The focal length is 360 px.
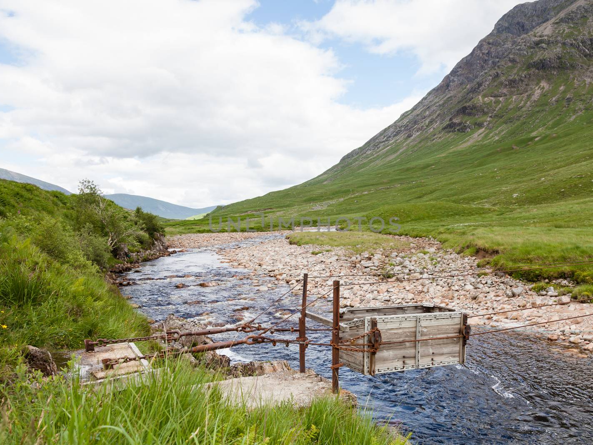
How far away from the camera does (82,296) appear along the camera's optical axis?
37.4 feet

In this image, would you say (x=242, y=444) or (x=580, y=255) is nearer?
(x=242, y=444)

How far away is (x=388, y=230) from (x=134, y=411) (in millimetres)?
56639

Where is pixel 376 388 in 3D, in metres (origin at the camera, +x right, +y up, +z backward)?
(2.68, -5.55, -11.79)

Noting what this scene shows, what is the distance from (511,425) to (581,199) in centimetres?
6491

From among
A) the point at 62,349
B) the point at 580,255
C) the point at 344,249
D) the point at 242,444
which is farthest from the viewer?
the point at 344,249

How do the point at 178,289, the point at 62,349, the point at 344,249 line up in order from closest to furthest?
the point at 62,349 < the point at 178,289 < the point at 344,249

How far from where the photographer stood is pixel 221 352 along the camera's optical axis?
47.7ft

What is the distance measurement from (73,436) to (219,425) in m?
1.64

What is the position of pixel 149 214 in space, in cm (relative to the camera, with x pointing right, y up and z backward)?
(-2238, 112, -5474)

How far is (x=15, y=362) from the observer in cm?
590

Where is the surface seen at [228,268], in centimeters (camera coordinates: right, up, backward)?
(-686, -471, -3617)

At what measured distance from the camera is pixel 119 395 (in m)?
3.56

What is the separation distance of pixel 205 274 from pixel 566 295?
2703 cm

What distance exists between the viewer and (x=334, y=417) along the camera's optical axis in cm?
559

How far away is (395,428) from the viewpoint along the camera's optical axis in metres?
8.25

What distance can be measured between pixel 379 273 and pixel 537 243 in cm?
1143

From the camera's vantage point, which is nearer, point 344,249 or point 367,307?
point 367,307

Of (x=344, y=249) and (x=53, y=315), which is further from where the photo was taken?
(x=344, y=249)

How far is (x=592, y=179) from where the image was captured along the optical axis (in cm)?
6632

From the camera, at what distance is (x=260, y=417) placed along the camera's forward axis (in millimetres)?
4610

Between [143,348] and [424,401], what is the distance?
28.4 feet

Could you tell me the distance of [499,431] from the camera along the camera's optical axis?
30.5 ft
